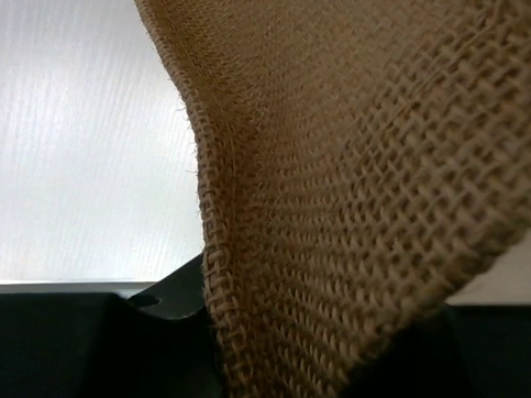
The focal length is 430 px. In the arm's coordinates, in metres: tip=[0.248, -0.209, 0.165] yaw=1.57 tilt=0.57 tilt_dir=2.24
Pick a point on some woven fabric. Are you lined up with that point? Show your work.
Woven fabric: pixel (387, 121)
Spot straight below the gripper: (178, 87)
Offset right in the picture: about -0.009 m (measured parallel to the ground, though from here the point appears right of the landing spot)
Offset up in the picture: about 0.063 m (measured parallel to the ground, though from here the point appears below the landing spot)
Picture right, in the arm's axes = (cos(yaw), sin(yaw)) = (cos(1.57), sin(1.57)) = (0.001, 1.000)
Picture up, in the arm's axes = (-sin(yaw), cos(yaw)) = (-1.000, 0.001)
Move = offset right * picture right + offset up * picture up = -0.009 * (0.001, 1.000) + 0.063 * (-1.000, 0.001) = (-0.063, -0.009) m
Goal = tip + move = (0.248, -0.209) + (-0.063, -0.009) = (0.185, -0.218) m
Length of the move = sqrt((-0.063)^2 + (-0.009)^2) = 0.064 m
Lined up (within 0.02 m)? 0.064 >= 0.02, so no
